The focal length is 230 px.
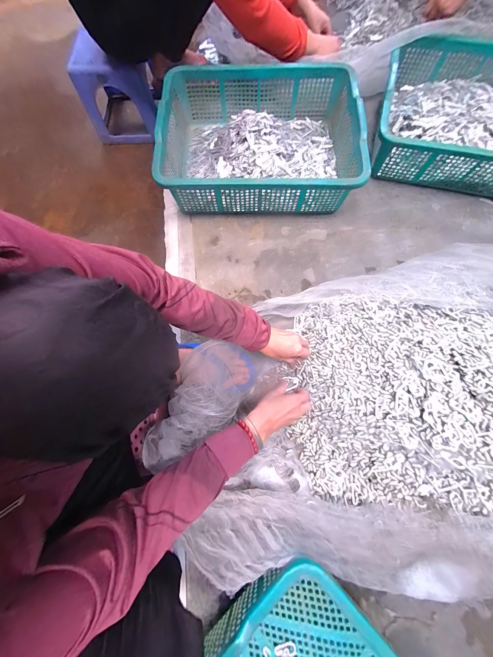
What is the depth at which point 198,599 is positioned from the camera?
17.27 inches

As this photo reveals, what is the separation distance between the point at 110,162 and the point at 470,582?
1.457m

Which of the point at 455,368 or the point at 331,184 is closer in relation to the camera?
the point at 455,368

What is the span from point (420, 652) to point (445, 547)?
0.189 meters

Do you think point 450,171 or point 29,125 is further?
point 29,125

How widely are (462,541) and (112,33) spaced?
55.53 inches

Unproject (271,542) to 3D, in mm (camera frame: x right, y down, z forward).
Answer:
(41, 347, 379)

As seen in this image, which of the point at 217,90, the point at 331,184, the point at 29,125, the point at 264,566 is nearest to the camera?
the point at 264,566

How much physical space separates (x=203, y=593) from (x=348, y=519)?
31.1cm

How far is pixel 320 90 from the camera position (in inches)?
25.17

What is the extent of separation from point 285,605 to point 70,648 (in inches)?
15.70

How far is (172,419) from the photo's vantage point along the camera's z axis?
1.300ft

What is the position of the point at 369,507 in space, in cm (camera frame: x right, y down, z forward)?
(22.7, 32.9, 42.9)

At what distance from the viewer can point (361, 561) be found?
39.8 cm

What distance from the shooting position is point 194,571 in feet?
1.486

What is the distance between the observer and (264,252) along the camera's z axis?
0.604m

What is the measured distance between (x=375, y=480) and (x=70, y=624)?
46.4cm

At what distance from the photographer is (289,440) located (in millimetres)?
496

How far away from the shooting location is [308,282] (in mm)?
582

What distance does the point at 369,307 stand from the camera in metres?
0.516

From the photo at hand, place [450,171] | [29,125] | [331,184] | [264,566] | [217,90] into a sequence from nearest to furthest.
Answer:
[264,566]
[331,184]
[450,171]
[217,90]
[29,125]

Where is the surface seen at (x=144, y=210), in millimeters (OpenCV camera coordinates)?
(-357, -413, 817)
